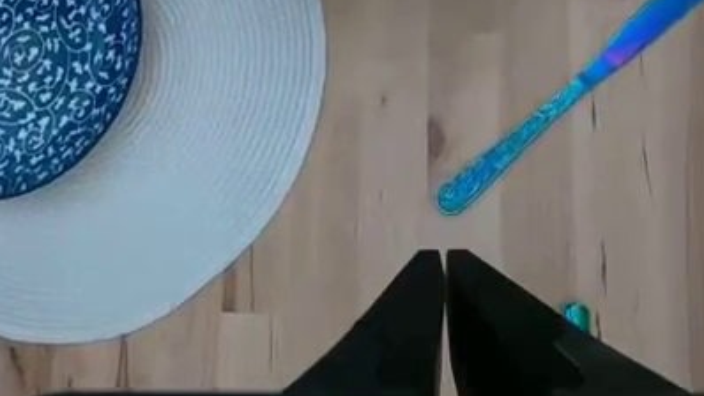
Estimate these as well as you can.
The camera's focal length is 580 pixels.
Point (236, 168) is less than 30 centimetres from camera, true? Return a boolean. False
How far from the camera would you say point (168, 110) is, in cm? 40.1 centimetres
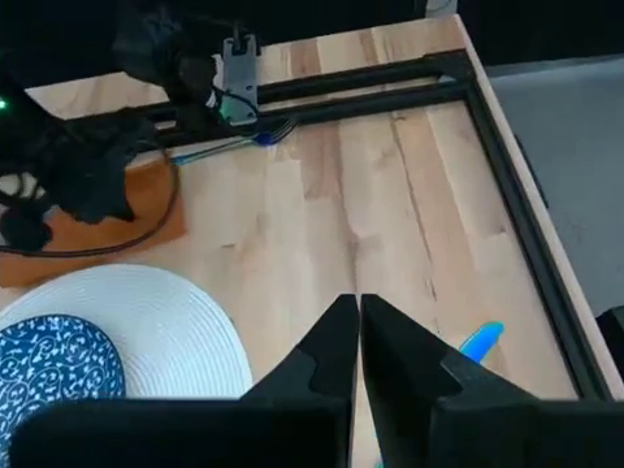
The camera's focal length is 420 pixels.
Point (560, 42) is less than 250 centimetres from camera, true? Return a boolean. True
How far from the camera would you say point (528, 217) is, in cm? 45.8 centimetres
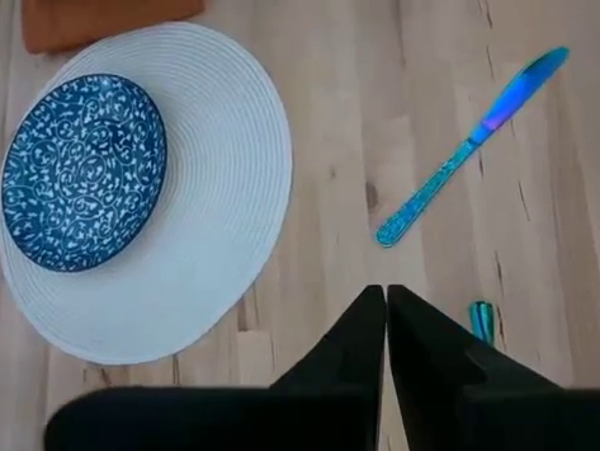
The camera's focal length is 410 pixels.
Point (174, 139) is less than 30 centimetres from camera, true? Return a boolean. False
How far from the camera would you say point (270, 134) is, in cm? 40.9 centimetres
